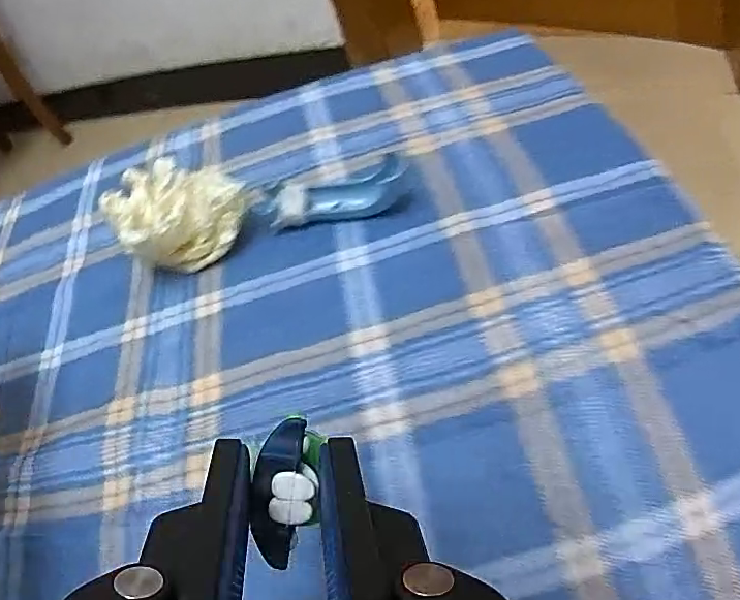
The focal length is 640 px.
Question: What depth would a depth sensor at the camera report for point (579, 123)?
Options: 141.7 centimetres | 14.1 centimetres | 30.4 centimetres | 65.6 centimetres
Answer: 30.4 centimetres

Question: does point (346, 80) sit closer to the lens than point (690, 278) does
Options: No | Yes
Answer: No

Question: Compute the depth of point (176, 277) in camera coordinates.
Options: 19.8 centimetres | 29.3 centimetres
Answer: 29.3 centimetres

Question: I'm checking: point (11, 116) further than 100 centimetres from the camera?
Options: Yes | No
Answer: Yes

Question: Does point (58, 499) lie beyond 15 centimetres of the camera?
Options: Yes | No
Answer: Yes

Question: From the viewpoint of this shot, is point (543, 499) under 40 centimetres away?
Options: No | Yes
Answer: Yes

Question: Not the pixel distance, the real one: how far is point (176, 277) from point (346, 80)?
Options: 17.6 centimetres | 25.6 centimetres
Answer: 17.6 centimetres

Question: What is the Euclidean distance between point (58, 499) and point (690, 278)?
Options: 5.7 centimetres | 25.7 centimetres | 15.5 centimetres | 9.4 centimetres
Answer: 25.7 centimetres

